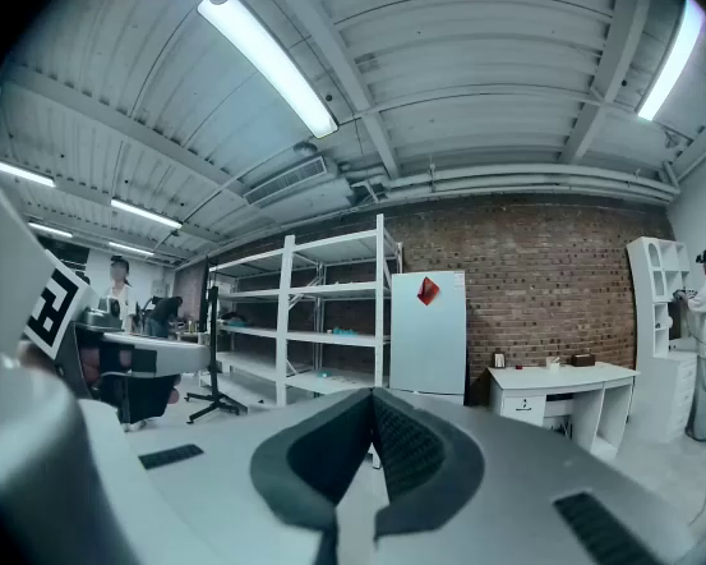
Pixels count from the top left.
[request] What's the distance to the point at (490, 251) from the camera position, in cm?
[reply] Maybe 159.3 centimeters.
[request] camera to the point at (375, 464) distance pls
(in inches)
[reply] Around 42.9 inches.
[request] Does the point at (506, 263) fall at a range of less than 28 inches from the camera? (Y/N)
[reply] N
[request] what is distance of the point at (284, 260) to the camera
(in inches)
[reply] Approximately 73.1 inches.
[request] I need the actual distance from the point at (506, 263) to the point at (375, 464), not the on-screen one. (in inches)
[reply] 81.7 inches or so.
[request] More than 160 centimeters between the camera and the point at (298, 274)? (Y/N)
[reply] Y
